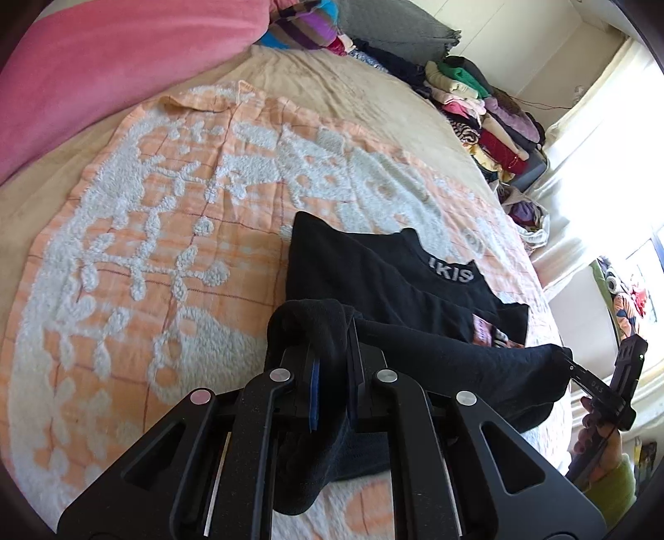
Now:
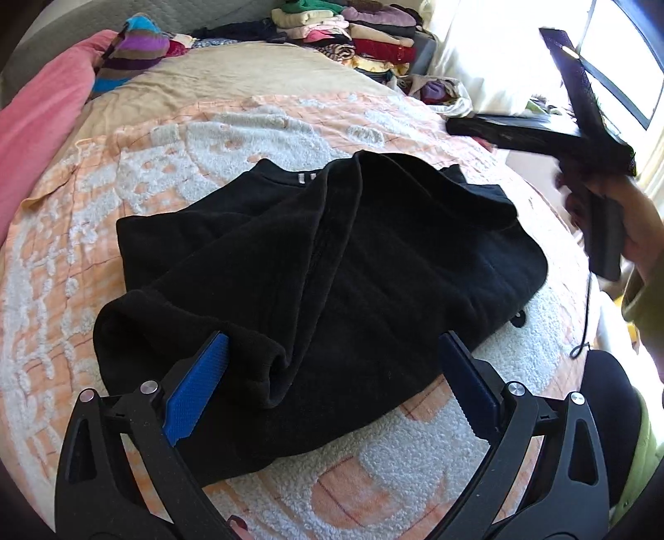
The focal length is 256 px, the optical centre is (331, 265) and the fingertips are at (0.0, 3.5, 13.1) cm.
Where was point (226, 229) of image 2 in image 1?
[392, 282]
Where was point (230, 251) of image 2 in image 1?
[403, 308]
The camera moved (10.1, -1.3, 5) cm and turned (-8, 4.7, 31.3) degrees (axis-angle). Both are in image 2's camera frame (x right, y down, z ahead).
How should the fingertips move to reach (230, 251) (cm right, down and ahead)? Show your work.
Same point in image 1: (403, 308)
Lens distortion: small
Without the rotation = (403, 308) rotated by (8, -4.7, -31.3) degrees = (384, 236)
Parallax in x = 384 − 230 = 154 px
Pixels from centre = 384 − 331 = 53 px
Depth = (focal length × move right − pixels from centre × move ahead) ÷ parallax = (256 × 10.1 − 53 × 5) ÷ 154 = (2585.6 − 265) ÷ 154 = 2320.6 ÷ 154 = 15.1 cm
Right of the camera ≈ -6.3 cm
Down from the camera ≈ -0.9 cm
Offset = (right, down, depth) − fingertips = (-6.3, -0.9, 15.1) − (0.0, 3.5, 13.1) = (-6.3, -4.4, 2.0) cm
If I closed now, would that point be between the fingertips? no
